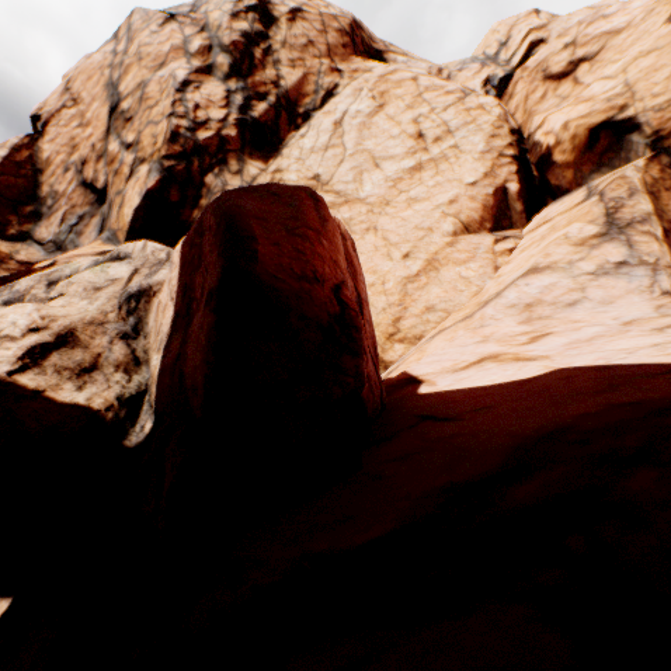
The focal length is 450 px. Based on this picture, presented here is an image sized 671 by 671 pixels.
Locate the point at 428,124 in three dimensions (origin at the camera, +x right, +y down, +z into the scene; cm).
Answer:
(379, -856, 1954)

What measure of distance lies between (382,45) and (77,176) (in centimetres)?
1744

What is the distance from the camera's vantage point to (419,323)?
12111 mm

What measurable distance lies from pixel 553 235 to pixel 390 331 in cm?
481

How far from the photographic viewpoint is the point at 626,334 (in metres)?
6.76

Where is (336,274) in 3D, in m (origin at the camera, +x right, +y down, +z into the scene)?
(0.00, -0.63, 4.88)

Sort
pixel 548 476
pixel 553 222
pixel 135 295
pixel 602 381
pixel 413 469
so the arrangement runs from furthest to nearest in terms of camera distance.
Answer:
pixel 553 222 → pixel 135 295 → pixel 602 381 → pixel 413 469 → pixel 548 476

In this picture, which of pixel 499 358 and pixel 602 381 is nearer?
pixel 602 381

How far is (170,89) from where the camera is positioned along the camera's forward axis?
1956cm

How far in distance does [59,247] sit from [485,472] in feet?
75.1

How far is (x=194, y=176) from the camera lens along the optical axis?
18327 millimetres

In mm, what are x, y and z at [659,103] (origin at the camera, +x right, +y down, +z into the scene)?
(9354, -6648, 14213)

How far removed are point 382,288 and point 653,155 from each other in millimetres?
8110

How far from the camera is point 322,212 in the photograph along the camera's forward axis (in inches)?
215

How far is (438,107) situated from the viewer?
20.0 m

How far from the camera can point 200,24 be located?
2192 cm

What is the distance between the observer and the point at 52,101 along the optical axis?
968 inches

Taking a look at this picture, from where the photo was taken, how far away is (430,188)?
16858 millimetres

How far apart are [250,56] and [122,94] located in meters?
6.18

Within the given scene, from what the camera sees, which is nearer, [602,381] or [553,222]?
[602,381]

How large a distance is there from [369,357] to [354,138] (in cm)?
1640

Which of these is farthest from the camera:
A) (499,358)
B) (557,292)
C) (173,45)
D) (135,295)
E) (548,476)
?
(173,45)

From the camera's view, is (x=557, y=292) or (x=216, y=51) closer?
(x=557, y=292)
